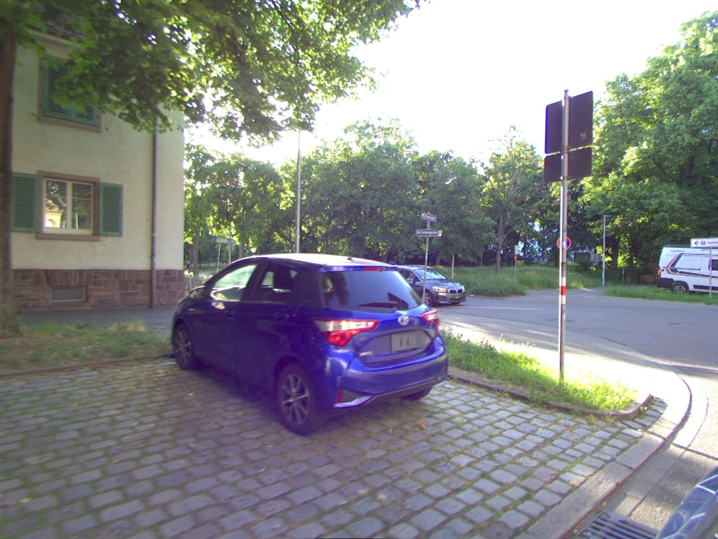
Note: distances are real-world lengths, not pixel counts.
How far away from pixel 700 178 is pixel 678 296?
16.0m

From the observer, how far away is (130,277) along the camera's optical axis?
12.1 m

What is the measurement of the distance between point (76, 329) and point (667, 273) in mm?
26128

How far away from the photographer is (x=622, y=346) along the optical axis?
8.83m

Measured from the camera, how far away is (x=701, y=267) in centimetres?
2229

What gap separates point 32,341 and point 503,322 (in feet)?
33.7

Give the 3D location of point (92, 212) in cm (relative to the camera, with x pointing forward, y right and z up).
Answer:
(1157, -700, 144)

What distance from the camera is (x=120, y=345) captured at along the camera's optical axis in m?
6.39

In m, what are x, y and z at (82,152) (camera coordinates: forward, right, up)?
(11.29, -7.09, 2.90)

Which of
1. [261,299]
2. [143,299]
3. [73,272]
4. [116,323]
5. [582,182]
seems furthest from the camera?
[582,182]

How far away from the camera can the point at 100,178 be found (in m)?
11.6

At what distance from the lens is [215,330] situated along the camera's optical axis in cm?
493

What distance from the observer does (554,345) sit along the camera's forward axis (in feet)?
27.8

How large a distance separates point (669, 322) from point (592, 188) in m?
23.8

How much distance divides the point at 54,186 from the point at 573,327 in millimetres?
15412

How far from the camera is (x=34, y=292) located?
35.0ft

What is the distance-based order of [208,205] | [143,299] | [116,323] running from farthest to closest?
[208,205] → [143,299] → [116,323]

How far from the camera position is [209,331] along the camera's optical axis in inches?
198

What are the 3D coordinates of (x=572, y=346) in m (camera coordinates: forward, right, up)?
(8.36, 3.97, -1.37)

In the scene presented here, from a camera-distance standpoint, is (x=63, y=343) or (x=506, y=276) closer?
(x=63, y=343)

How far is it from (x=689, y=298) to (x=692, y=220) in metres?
10.2

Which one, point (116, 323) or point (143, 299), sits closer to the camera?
point (116, 323)
